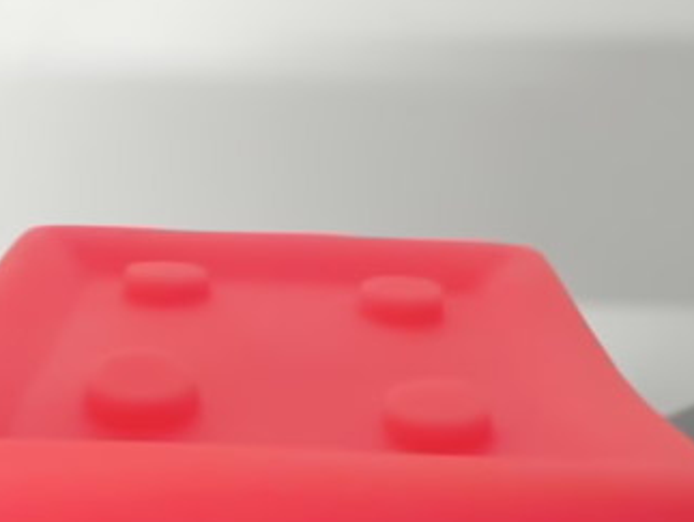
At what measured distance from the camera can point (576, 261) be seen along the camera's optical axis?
246mm

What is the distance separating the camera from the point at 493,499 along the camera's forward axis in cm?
6.8

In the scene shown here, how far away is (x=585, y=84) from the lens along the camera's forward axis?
0.772 ft

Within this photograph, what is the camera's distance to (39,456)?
6.7 cm

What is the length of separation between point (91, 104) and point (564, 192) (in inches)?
4.11

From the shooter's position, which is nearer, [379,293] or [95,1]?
[379,293]

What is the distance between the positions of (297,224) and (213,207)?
19 millimetres

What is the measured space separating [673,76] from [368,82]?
0.212 ft

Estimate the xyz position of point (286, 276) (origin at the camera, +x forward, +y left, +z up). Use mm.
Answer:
(97, 5, -1)

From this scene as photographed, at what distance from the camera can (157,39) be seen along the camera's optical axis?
228 millimetres

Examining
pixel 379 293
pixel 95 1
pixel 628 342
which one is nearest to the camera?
pixel 379 293

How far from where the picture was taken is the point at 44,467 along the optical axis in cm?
6.6

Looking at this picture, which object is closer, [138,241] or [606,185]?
[138,241]

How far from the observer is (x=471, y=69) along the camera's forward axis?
23.3cm

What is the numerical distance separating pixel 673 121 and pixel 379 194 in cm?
6.5

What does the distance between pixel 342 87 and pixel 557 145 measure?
0.048m

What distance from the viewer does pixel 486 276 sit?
101 mm

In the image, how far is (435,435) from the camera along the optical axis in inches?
2.81

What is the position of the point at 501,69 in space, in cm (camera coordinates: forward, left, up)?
(23.4, -3.3, 4.1)

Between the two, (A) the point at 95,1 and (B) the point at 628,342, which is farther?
(B) the point at 628,342

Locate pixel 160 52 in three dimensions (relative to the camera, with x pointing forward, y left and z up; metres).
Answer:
(0.229, 0.040, 0.044)

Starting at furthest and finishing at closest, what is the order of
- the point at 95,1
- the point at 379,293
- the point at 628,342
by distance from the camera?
the point at 628,342 > the point at 95,1 > the point at 379,293
